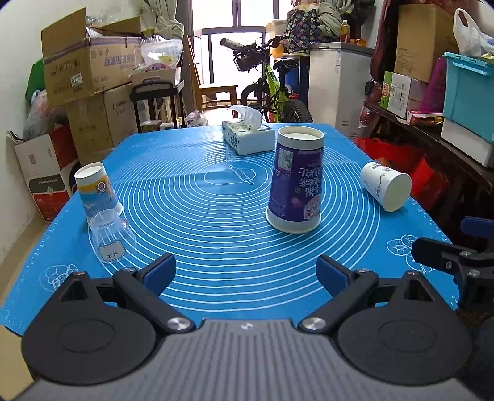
Measured horizontally, which side edge of the photo is a longer distance from the small blue-and-yellow cup @ (97, 189): right or left?
[a] right
[b] left
a

If the photo were mistakenly rotated 180 degrees and then flipped left-to-right, which side of centre would the small blue-and-yellow cup @ (97, 189) be on, left or right?
[a] left
[b] right
a

Which side of the white paper cup @ (386, 186), left or right, should a spoon go if it must sit between the white paper cup @ (386, 186) and the tall purple paper cup @ (295, 179) in the picture?
[a] right
[b] left
b

Does the white paper cup @ (386, 186) come before or after the image centre in a right-to-left scan?
[a] after
[b] before
b

